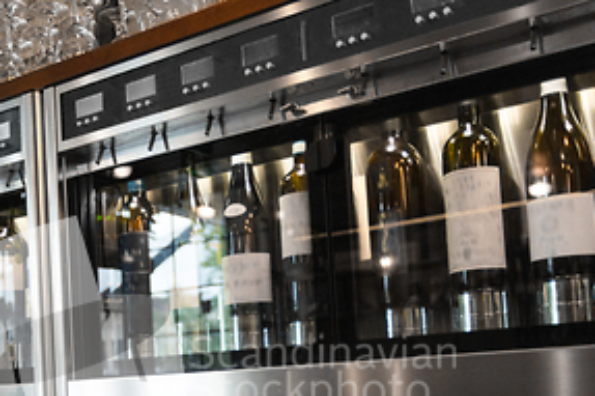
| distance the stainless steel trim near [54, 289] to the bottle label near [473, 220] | 64 cm |
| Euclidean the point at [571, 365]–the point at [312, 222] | 39 cm |
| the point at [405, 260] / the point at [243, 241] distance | 25 cm |
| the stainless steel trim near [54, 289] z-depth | 180 cm |
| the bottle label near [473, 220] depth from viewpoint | 148 cm |
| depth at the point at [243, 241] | 168 cm |
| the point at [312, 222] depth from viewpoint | 160 cm |
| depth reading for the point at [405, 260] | 154 cm |
